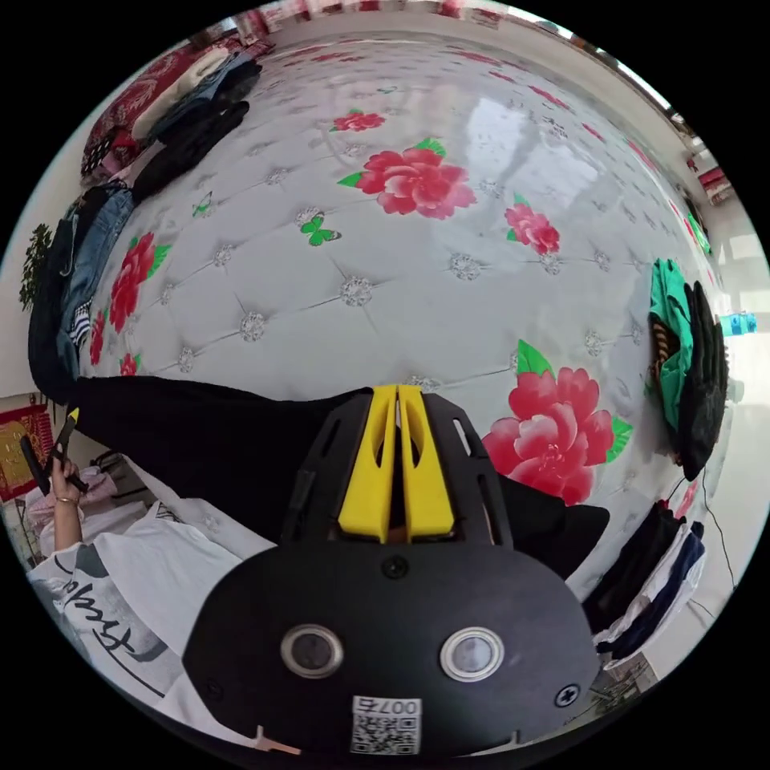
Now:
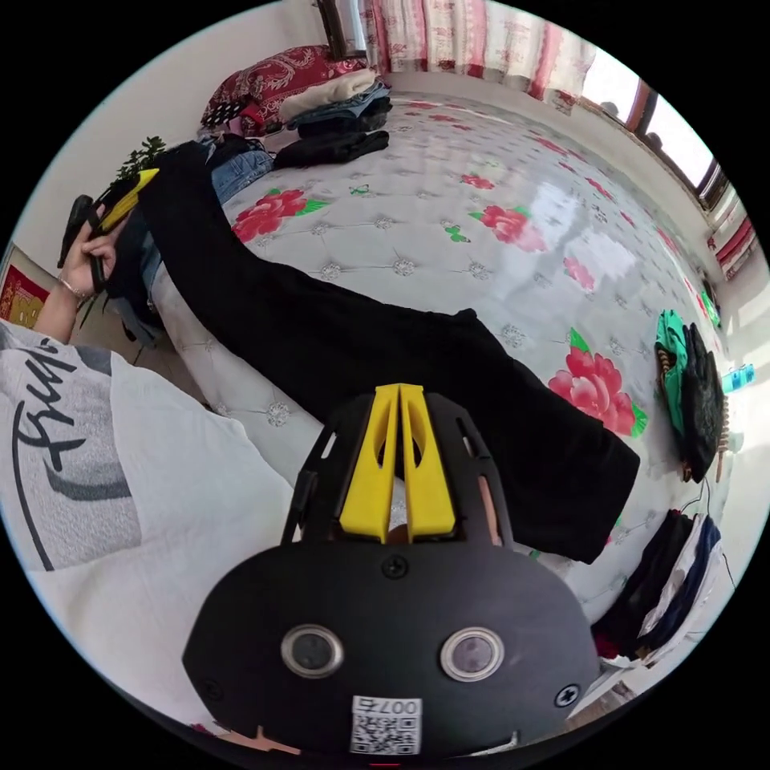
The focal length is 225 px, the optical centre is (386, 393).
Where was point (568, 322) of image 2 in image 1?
[515, 332]
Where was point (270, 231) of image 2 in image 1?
[133, 309]
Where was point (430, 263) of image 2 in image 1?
[283, 305]
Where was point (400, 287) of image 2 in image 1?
[254, 362]
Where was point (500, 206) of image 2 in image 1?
[394, 149]
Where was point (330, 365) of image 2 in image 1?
[222, 484]
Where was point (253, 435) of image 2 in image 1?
[206, 539]
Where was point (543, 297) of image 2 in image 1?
[471, 298]
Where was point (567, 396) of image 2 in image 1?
[510, 451]
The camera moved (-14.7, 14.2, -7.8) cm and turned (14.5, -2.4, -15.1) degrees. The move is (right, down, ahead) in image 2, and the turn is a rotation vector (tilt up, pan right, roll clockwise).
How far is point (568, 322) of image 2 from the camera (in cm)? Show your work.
Match in image 1: (515, 332)
Lens distortion: too large to triangulate
Depth by eye: about 28.6 cm
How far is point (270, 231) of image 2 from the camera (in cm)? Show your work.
Match in image 1: (133, 309)
Lens distortion: too large to triangulate
Depth by eye: about 35.8 cm
